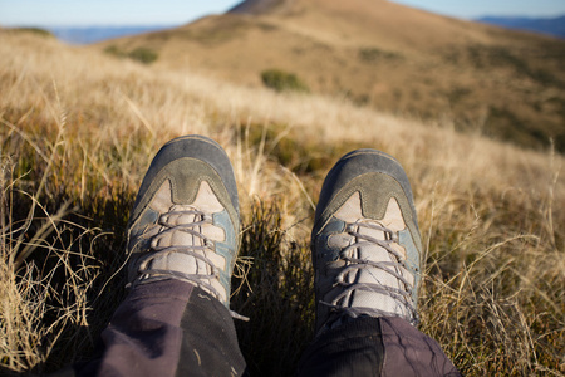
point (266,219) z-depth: 44.5 centimetres
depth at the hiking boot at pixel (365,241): 42.9 centimetres
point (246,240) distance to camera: 44.1 centimetres
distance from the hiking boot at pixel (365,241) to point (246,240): 12.4 centimetres
